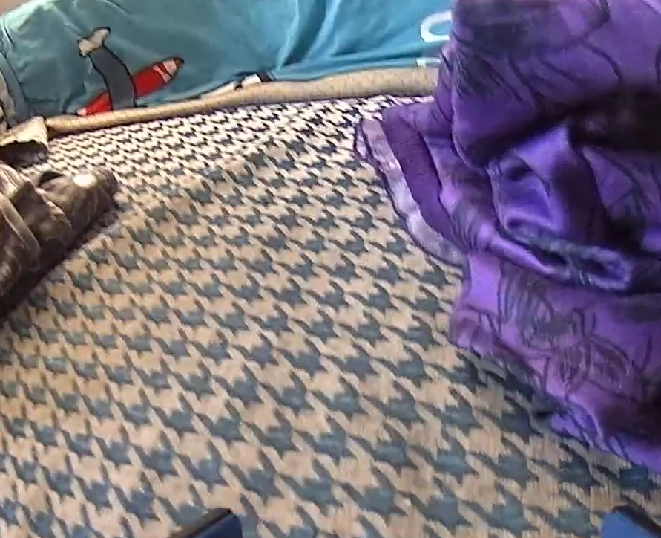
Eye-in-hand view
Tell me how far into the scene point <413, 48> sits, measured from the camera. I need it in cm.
48.3 centimetres

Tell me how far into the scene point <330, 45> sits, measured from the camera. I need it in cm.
51.0 centimetres

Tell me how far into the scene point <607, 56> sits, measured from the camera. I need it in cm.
16.5 centimetres

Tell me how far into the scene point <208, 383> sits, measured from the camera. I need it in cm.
25.3 centimetres

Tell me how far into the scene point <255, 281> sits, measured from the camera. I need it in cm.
30.9 centimetres

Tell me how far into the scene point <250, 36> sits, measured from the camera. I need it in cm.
52.8 centimetres

